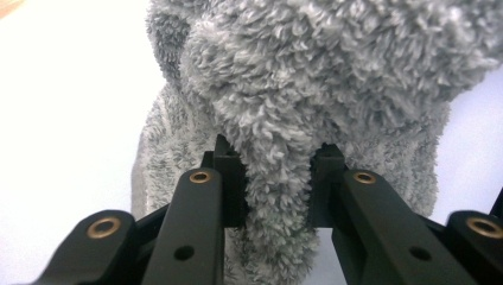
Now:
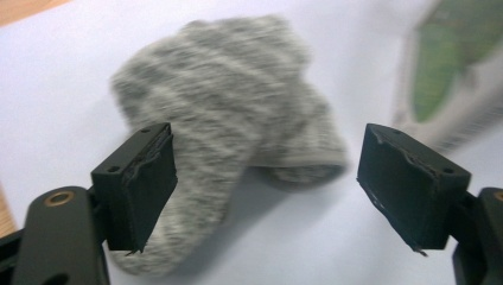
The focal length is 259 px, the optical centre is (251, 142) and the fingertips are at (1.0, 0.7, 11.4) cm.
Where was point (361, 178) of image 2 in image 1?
[182, 180]
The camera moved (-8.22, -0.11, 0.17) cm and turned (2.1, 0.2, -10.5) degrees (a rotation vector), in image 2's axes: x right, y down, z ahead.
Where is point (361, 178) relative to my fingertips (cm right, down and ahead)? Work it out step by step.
Match in image 1: (182, 180)
Lens distortion: small
Without the rotation = (182, 180) rotated by (-2.1, -0.2, 10.5) degrees = (174, 176)
Disparity in x = 174 - 361 = -187 px
Pixels from centre = 174 - 251 = -77 px
Depth = (focal length · move right - pixels from centre · move ahead) / disparity = (259 · (-8.22) - (-77) · 0.17) / (-187) = (-2128.98 - (-13.09)) / (-187) = -2115.89 / (-187) = 11.3 cm
Right of the camera = (x - centre x) · depth / focal length = (361 - 251) · 11.3 / 259 = 4.8 cm
Down from the camera = (y - centre y) · depth / focal length = (178 - 142) · 11.3 / 259 = 1.6 cm
From the fingertips = (right, down, depth) - fingertips = (4.8, 1.6, 11.3) - (1.0, 0.7, 11.4) = (3.8, 0.9, -0.1) cm
Would the fingertips close on that exact spot? maybe
